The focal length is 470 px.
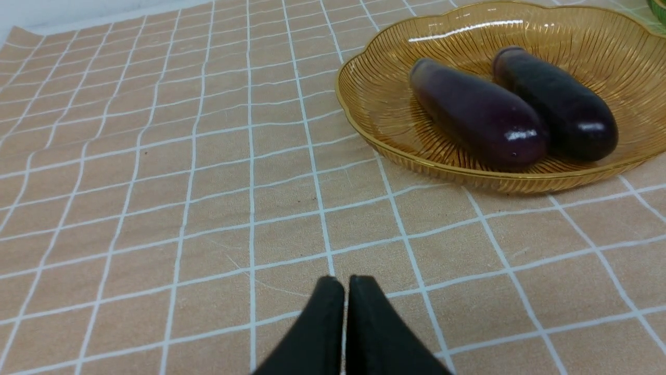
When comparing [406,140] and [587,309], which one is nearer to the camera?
[587,309]

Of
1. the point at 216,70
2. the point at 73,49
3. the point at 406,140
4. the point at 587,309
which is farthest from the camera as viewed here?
the point at 73,49

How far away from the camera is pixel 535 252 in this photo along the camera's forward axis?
0.867 ft

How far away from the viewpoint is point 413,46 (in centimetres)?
42.0

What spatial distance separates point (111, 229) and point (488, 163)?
0.264 meters

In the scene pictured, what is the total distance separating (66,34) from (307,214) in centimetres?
53.7

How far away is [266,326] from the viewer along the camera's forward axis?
256mm

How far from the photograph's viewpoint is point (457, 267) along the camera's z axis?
0.265 m

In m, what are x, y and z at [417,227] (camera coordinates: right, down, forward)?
(0.051, 0.021, 0.293)

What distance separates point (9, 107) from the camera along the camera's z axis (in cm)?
50.6

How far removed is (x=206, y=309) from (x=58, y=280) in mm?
111

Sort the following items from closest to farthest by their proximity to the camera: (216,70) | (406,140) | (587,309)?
(587,309) → (406,140) → (216,70)

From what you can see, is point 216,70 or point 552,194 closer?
point 552,194

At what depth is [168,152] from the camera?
397 millimetres

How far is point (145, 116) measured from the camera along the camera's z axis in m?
0.449

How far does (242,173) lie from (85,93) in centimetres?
25.9

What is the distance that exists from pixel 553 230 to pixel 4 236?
378 millimetres

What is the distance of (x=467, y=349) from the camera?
0.229 metres

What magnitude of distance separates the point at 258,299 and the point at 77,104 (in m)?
0.343

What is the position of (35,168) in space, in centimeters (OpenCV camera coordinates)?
(-25.9, -2.2, 40.8)

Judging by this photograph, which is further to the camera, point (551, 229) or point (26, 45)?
point (26, 45)

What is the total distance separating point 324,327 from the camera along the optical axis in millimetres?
88

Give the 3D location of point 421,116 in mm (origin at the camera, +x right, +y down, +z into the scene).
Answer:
(70, -62, 378)
